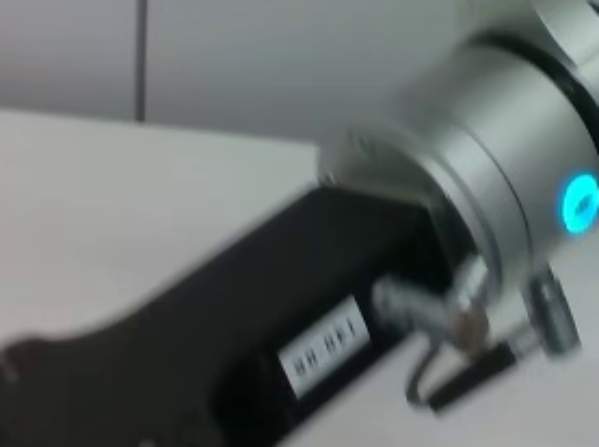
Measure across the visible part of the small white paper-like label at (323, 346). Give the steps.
Actual span ≈ 2.1 cm
Endpoints: (286, 376), (362, 316)
Span in pixels = √((362 - 286)² + (376 - 316)²) = 97 px
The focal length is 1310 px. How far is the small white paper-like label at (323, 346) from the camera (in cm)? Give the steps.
Distance = focal length × actual span / span in pixels = 1310 × 2.1 / 97 = 28.4 cm
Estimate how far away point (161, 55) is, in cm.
69.9
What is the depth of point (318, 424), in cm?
46.8
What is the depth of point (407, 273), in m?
0.304
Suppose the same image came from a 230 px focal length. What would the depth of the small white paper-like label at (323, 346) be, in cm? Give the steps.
Distance = focal length × actual span / span in pixels = 230 × 2.1 / 97 = 5.0 cm
